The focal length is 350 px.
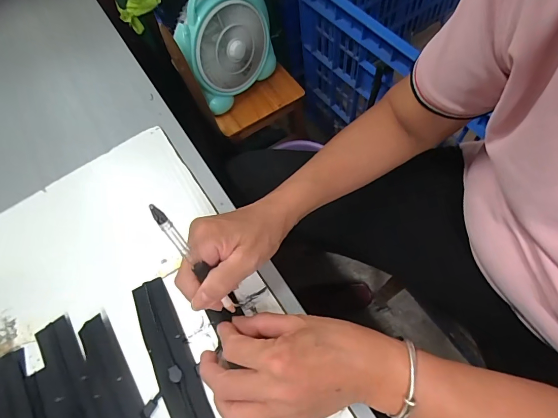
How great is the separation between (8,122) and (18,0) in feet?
0.741

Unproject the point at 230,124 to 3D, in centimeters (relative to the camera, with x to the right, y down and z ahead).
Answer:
(-11.3, -19.8, 81.1)

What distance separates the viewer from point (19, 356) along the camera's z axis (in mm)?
330

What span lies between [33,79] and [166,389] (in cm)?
49.0

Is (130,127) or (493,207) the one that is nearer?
(493,207)

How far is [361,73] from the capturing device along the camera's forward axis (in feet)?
2.670

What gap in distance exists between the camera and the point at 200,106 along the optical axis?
2.380ft

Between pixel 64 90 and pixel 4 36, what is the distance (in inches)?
6.58

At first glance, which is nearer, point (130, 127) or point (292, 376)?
point (292, 376)

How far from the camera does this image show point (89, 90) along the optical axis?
48.9cm

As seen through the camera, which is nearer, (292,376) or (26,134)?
(292,376)

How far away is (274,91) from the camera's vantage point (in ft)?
2.736

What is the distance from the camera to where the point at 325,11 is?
2.546ft

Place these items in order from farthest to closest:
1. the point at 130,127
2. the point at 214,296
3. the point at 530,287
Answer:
the point at 130,127
the point at 530,287
the point at 214,296

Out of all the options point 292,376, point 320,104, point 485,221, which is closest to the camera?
point 292,376

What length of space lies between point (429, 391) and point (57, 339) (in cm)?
32.8

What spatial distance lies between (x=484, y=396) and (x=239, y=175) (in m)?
0.364

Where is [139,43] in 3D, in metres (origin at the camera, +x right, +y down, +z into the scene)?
(-0.292, -0.348, 0.722)

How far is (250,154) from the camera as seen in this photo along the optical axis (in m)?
0.515

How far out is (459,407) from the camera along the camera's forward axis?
25.0cm

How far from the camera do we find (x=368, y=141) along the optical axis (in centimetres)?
38.1

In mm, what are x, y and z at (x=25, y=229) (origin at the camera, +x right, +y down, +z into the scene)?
(-281, 22, 386)

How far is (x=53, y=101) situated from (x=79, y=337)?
13.74 inches
